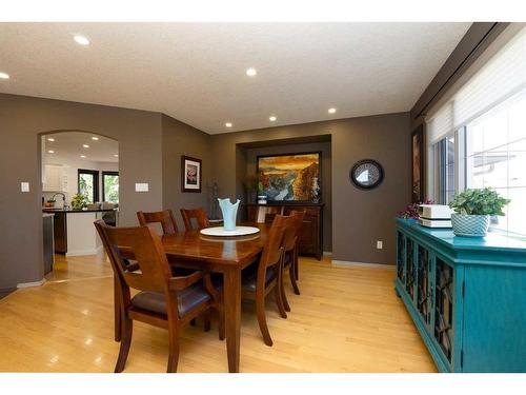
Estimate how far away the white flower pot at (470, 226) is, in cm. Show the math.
Edge pixels: (451, 222), (489, 225)
Actual size: about 21.3 cm
Apparent size = sqrt((489 - 451)^2 + (225 - 222)^2) = 38 px
Focal length: about 220 px
Distance = focal length * actual size / apparent size = 220 * 21.3 / 38 = 123.3 cm
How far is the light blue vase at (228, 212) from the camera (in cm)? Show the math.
Edge pixels: (228, 198), (228, 230)
Actual size: about 30.9 cm
Apparent size = 230 - 198 = 32 px
Distance = focal length * actual size / apparent size = 220 * 30.9 / 32 = 212.4 cm
